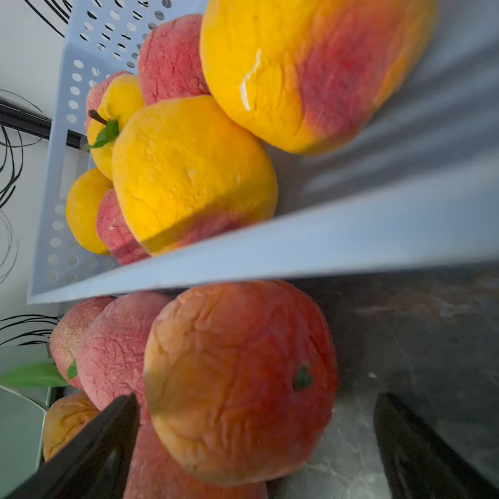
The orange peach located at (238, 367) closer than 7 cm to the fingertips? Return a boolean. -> True
